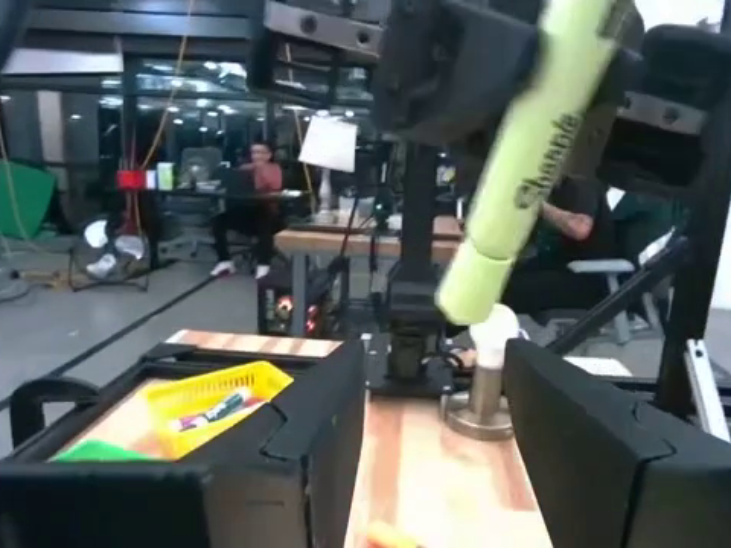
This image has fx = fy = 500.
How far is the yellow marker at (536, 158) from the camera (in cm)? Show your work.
Physical size ≈ 1.9 cm
Opposite edges: (495, 140), (562, 170)
Size in pixels = √((562 − 495)² + (170 − 140)²) = 73 px
Distance from the camera = focal length × physical size / size in pixels = 500 × 1.9 / 73 = 13.0 cm
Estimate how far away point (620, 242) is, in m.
2.152
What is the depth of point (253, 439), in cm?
6.3
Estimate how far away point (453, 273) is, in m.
0.147
